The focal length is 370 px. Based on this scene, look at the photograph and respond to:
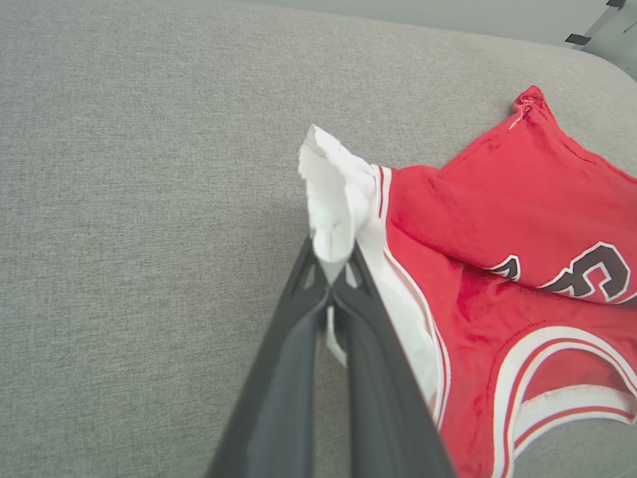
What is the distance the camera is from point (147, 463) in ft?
0.568

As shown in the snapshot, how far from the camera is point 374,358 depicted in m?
0.068

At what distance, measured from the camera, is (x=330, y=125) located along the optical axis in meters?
0.290

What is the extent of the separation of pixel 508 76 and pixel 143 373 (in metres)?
0.467

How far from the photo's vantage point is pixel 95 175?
0.721 ft

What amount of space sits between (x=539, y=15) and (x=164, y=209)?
827 mm

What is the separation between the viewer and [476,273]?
0.255m

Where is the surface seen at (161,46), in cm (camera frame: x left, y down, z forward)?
(12.9, -15.9, 28.9)

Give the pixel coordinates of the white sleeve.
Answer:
(334, 191)

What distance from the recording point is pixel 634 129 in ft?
1.461

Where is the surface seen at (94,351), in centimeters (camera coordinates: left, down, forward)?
(11.2, 5.6, 18.3)

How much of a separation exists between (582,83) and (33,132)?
612 millimetres

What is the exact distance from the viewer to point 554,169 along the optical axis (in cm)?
33.5

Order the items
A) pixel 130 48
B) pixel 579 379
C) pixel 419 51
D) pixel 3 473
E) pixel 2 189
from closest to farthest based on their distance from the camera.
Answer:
1. pixel 3 473
2. pixel 2 189
3. pixel 579 379
4. pixel 130 48
5. pixel 419 51

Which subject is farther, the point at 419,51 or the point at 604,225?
the point at 419,51

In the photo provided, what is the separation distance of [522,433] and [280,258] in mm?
184

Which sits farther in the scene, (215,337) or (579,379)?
(579,379)

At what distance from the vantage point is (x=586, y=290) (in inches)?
10.45
